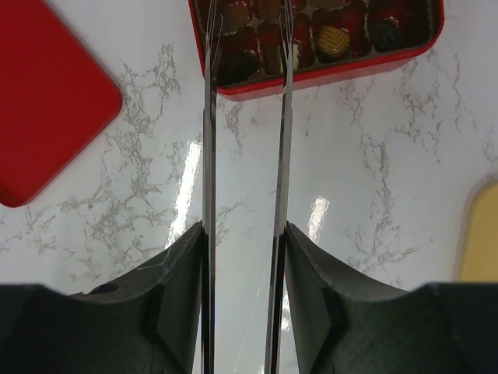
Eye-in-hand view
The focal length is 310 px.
- how wide is the chocolate at 332,40, more than 3.9 cm?
A) Yes B) No
- B)
- How far is the chocolate at 332,40 from me, looking through this camera?
A) 12 cm B) 54 cm C) 25 cm D) 116 cm
- C)
- What's the spatial distance between the chocolate at 332,40 and the red box at 352,69?
A) 4 cm B) 7 cm
- A)
